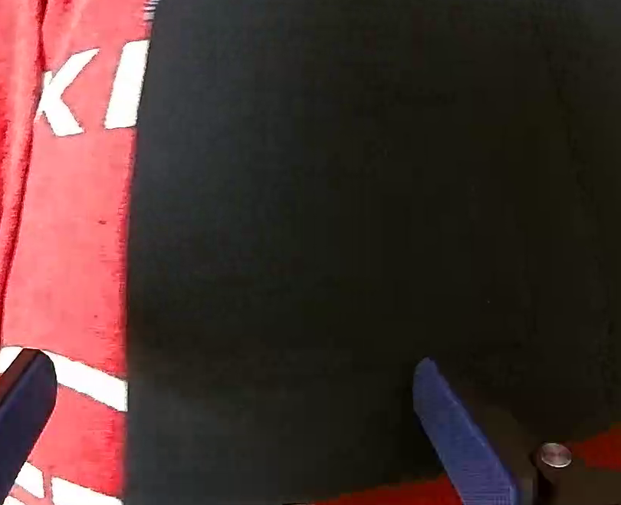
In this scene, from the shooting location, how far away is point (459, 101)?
13.0cm

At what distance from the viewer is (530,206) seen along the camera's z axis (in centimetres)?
13.2

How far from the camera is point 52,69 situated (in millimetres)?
215

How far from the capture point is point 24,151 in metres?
0.208

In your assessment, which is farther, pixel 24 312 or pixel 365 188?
pixel 24 312

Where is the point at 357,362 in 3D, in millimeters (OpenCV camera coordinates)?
(13, 28, 119)

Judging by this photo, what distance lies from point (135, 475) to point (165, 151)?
93mm

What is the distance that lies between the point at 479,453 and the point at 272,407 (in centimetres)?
5.4

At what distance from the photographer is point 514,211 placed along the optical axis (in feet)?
0.429

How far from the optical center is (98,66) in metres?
0.206

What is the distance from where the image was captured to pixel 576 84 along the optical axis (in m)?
0.139

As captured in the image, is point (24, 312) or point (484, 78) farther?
point (24, 312)

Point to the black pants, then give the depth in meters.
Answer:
(451,205), 0.127 meters

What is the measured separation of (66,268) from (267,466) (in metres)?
0.133

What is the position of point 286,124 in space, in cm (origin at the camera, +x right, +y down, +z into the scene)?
(-0.6, -3.4, 12.4)

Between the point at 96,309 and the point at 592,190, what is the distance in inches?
7.68

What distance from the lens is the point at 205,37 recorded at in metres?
0.126
